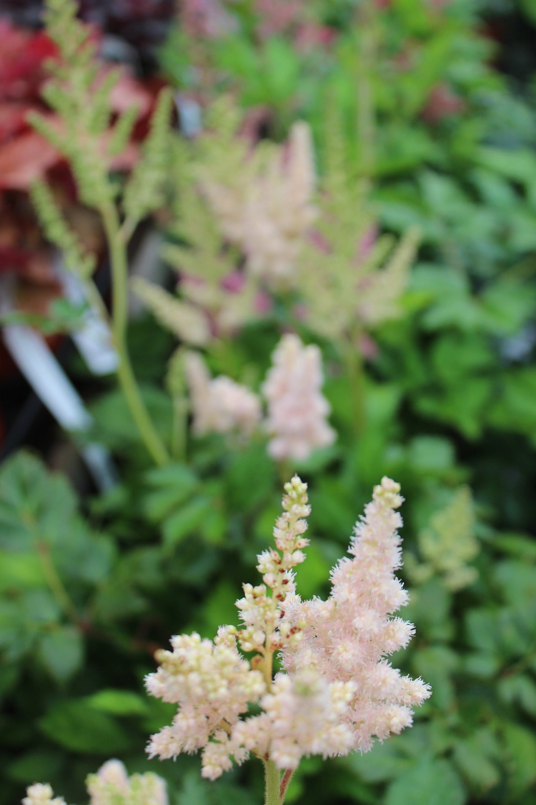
**Question:** I want the one farther from the camera, the astilbe flower plume at [310, 649] or the green flower stem at [119, 337]. Use a full sentence.
**Answer:** Of the astilbe flower plume at [310, 649] and the green flower stem at [119, 337], the one with the larger depth is the green flower stem.

**Question:** So how far away from us is the point at [48, 252] in this picture (cm)? Use a full sentence.
**Answer:** The camera sees the point at [48, 252] at a depth of 61.4 centimetres.

**Question:** Could you estimate how far the point at [407, 212] is from the camera (cm)? Use a full sentence.
**Answer:** From the viewpoint of this photo, the point at [407, 212] is 66.3 centimetres away.

**Question:** Could you estimate how far the point at [446, 374] is from the camera (cm)? Use a full sentence.
**Answer:** The point at [446, 374] appears at a camera distance of 60.0 centimetres.

